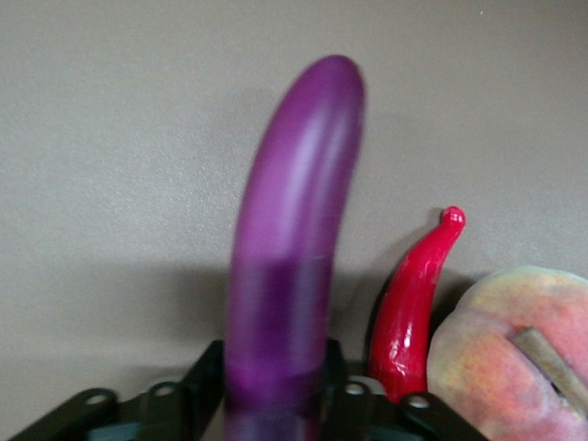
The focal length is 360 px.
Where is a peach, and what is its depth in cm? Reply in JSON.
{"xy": [479, 372], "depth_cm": 11.8}
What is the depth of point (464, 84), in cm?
17.8
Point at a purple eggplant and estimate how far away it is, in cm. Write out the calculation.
Location: (295, 197)
Edge pixels: (261, 409), (318, 60)
Apparent span = √((318 − 261)² + (409 − 60)²) = 354 px
Real span ≈ 12.6 cm
Distance = focal length × real span ÷ apparent span = 360 × 12.6 ÷ 354 = 12.8 cm
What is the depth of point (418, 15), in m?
0.175
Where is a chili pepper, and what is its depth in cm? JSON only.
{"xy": [399, 348], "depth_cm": 14.6}
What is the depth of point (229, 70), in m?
0.159
